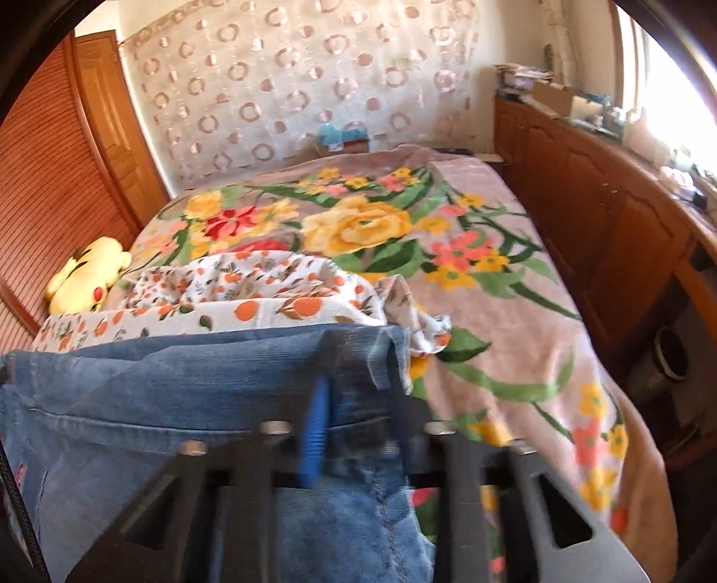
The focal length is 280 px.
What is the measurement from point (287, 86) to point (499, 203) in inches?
54.86

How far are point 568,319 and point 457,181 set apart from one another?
0.606m

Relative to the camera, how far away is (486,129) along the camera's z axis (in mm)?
1386

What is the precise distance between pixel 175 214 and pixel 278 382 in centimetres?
115.6

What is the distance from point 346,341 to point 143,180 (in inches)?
85.17

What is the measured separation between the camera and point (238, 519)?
0.141 feet

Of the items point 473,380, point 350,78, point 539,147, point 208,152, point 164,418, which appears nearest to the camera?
point 164,418

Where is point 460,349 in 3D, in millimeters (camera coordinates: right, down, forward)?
(169, 70, 432)

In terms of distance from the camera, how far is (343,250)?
65.6 centimetres

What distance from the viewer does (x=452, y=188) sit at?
2.631 ft

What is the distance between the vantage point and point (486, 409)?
34.8 cm

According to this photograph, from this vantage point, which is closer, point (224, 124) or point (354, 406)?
point (354, 406)

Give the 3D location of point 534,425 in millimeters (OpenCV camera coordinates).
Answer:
(253, 169, 311)

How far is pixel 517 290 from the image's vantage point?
505mm

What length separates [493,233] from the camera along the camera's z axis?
63.9cm

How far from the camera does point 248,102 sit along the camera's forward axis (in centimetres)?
127.2

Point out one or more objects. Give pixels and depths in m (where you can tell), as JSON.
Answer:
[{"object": "jeans", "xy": [179, 404], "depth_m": 0.123}, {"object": "wooden cabinet", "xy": [605, 215]}]

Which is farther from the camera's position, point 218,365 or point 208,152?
point 208,152
